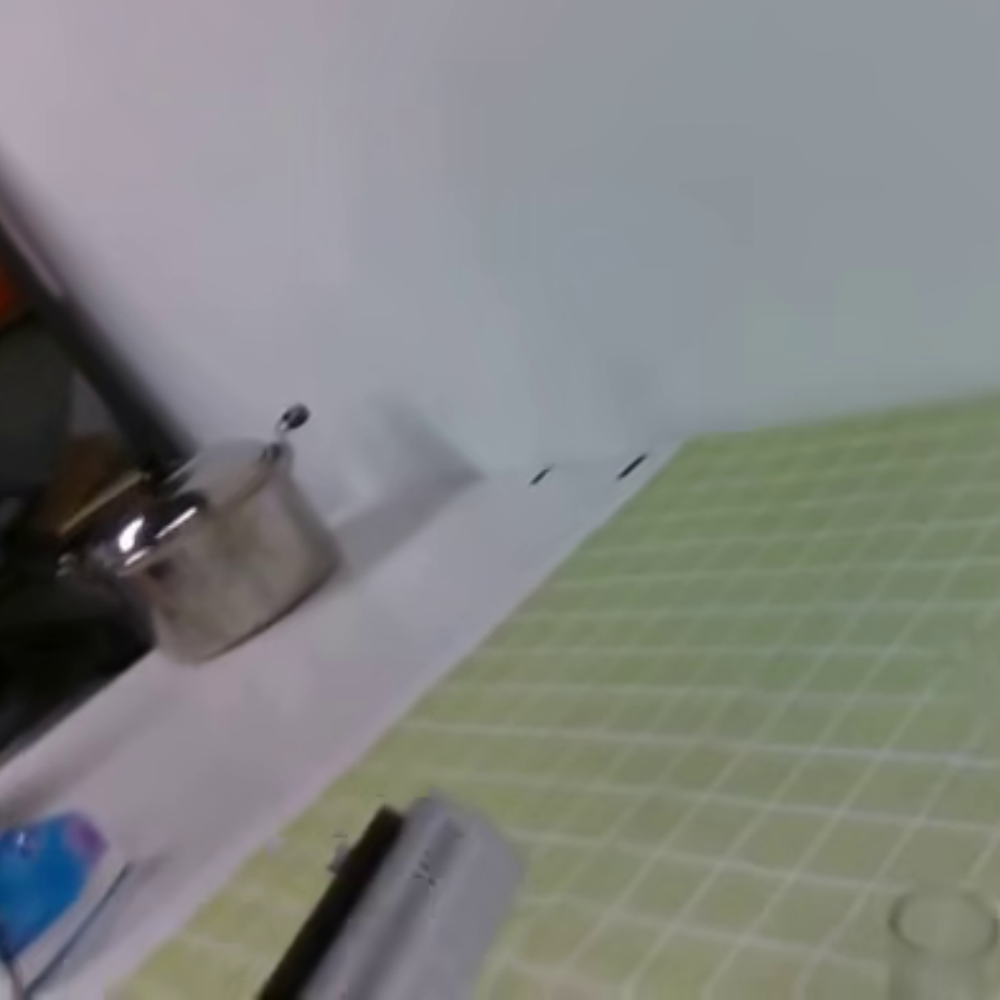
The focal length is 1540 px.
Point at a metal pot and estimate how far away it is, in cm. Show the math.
Pixel: (222, 549)
Edges: (182, 468), (277, 615)
Span in pixels = sqrt((277 - 182)^2 + (615 - 468)^2) = 175 px
True span: about 17.0 cm
Depth = focal length * true span / span in pixels = 1540 * 17.0 / 175 = 149.6 cm
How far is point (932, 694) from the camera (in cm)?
76.5
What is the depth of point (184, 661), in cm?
148.7
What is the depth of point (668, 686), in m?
0.918
